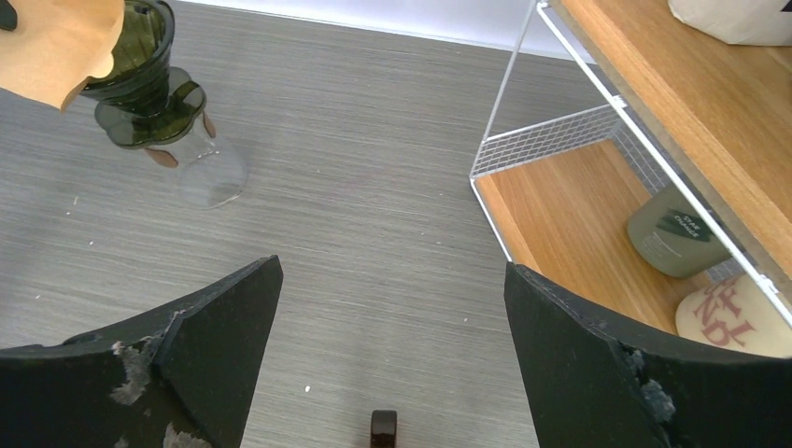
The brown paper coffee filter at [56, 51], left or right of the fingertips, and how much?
221mm to the left
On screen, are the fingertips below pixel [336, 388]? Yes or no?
no
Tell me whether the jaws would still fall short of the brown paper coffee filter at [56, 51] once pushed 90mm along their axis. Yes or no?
yes
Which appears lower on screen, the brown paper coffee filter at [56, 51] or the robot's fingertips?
the robot's fingertips
